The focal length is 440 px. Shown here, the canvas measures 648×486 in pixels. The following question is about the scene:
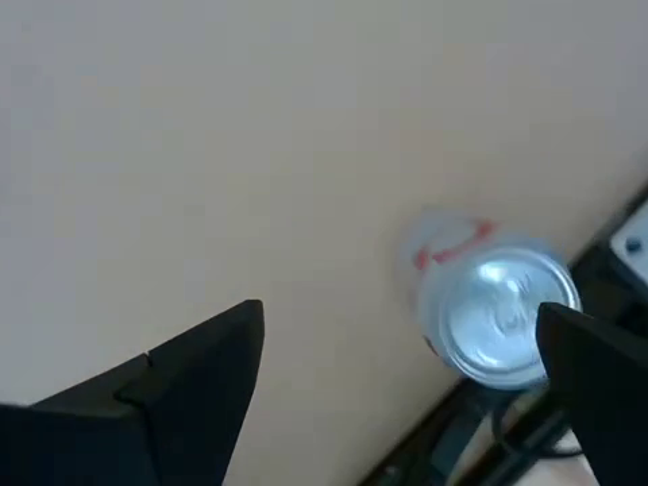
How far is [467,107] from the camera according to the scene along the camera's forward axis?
8.18 inches

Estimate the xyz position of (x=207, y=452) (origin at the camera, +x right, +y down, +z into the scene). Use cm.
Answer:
(-2.0, 3.7, 7.8)

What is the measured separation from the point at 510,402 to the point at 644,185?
0.126m

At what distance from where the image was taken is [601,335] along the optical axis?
7.9cm

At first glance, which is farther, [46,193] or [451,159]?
[46,193]

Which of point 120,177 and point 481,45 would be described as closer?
point 481,45

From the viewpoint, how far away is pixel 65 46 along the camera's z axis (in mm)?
239

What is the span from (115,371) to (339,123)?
174 mm

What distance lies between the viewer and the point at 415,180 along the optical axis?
0.709ft

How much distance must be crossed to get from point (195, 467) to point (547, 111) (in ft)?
0.686

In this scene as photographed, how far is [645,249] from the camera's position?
0.634ft

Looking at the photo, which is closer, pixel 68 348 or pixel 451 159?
pixel 451 159

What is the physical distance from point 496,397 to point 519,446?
0.109ft

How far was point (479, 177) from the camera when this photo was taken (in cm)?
21.2

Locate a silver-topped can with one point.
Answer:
(498,317)

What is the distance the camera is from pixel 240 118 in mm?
227

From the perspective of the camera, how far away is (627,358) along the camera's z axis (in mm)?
70

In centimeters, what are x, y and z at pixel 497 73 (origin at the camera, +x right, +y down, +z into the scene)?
(8.4, -8.2, 20.5)
